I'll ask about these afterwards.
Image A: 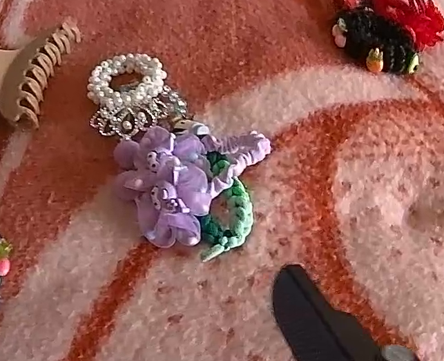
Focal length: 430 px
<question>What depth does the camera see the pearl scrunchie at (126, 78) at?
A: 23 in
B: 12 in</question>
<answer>B: 12 in</answer>
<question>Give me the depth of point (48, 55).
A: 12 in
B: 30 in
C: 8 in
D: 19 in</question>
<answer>A: 12 in</answer>
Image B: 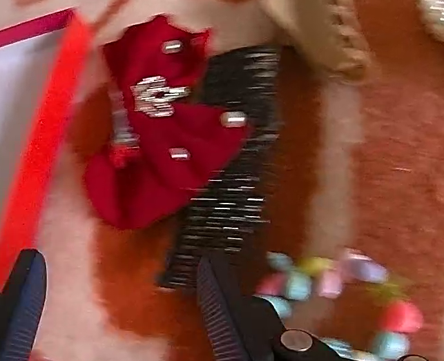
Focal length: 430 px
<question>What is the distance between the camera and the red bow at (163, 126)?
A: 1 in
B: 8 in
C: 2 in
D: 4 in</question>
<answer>B: 8 in</answer>
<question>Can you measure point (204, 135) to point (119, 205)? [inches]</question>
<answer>2 in</answer>
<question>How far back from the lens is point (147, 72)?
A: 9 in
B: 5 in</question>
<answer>A: 9 in</answer>
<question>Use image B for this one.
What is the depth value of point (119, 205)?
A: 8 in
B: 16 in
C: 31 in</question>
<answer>A: 8 in</answer>
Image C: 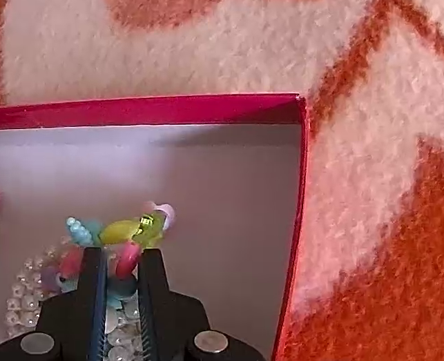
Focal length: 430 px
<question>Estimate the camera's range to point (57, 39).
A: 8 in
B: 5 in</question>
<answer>A: 8 in</answer>
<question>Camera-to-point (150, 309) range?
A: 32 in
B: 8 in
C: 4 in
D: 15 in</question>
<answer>C: 4 in</answer>
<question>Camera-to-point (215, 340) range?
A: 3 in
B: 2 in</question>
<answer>A: 3 in</answer>
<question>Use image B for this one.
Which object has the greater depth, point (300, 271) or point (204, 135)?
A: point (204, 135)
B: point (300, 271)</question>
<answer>A: point (204, 135)</answer>
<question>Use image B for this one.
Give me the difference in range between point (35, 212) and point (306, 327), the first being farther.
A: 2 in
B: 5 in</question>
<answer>A: 2 in</answer>
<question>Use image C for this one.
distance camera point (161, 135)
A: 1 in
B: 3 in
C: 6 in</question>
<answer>C: 6 in</answer>
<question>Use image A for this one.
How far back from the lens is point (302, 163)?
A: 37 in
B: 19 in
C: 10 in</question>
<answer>C: 10 in</answer>
